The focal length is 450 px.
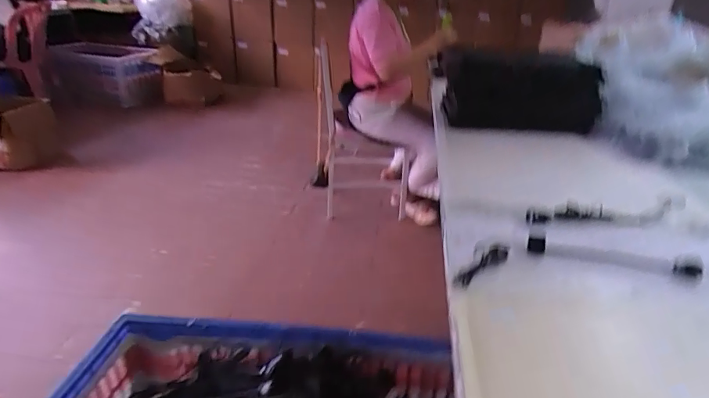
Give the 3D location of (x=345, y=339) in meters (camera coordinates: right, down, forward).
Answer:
(-0.016, 0.297, 0.970)

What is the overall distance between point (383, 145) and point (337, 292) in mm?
704

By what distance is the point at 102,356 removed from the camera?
90.8cm

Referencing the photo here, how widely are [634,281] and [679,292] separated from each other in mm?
58

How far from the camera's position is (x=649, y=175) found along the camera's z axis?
41.55 inches

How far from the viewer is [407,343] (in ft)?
3.089

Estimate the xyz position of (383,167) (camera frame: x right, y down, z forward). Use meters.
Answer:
(0.156, -0.162, 2.325)

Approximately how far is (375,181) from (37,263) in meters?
1.428

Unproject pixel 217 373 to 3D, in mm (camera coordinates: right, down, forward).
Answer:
(-251, 322, 869)

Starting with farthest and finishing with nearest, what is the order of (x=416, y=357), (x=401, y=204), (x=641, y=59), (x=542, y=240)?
1. (x=401, y=204)
2. (x=641, y=59)
3. (x=416, y=357)
4. (x=542, y=240)

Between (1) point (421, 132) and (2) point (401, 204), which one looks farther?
(2) point (401, 204)

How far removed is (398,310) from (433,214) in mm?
484

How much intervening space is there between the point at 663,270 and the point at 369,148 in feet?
5.372

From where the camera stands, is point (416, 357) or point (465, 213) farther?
point (416, 357)

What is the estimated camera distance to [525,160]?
1213 millimetres

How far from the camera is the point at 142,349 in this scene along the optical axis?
38.99 inches

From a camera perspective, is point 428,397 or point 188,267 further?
point 188,267

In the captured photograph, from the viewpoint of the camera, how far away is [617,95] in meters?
1.142

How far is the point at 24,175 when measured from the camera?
7.834ft

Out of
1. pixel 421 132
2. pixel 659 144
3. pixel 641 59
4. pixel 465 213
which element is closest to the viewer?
pixel 465 213

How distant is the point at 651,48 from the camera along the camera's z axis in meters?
1.339

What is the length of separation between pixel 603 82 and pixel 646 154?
0.225 m

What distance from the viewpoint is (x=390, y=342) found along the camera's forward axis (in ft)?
3.104
